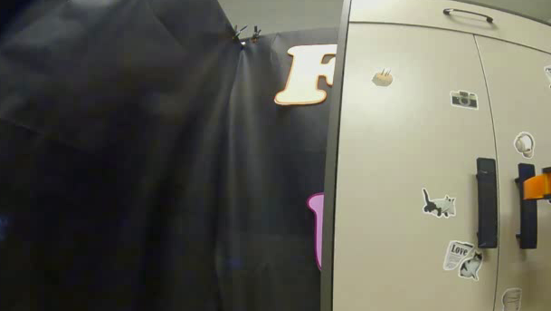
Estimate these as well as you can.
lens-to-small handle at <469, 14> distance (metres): 0.466
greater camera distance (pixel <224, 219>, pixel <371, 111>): pixel <224, 219>
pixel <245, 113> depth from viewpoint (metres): 0.979
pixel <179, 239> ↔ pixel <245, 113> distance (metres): 0.497
